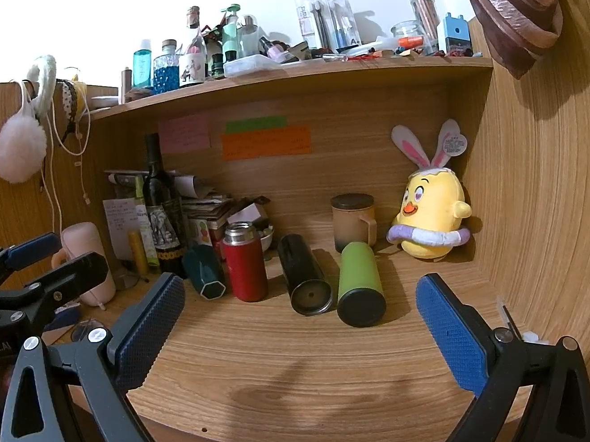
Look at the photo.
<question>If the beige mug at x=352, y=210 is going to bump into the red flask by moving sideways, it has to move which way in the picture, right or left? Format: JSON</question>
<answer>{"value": "left"}</answer>
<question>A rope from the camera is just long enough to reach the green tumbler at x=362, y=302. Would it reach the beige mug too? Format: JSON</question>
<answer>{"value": "no"}</answer>
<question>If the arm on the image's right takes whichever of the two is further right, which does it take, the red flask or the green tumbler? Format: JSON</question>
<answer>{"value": "the green tumbler"}</answer>
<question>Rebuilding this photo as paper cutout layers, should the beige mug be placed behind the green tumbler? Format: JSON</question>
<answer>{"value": "yes"}</answer>
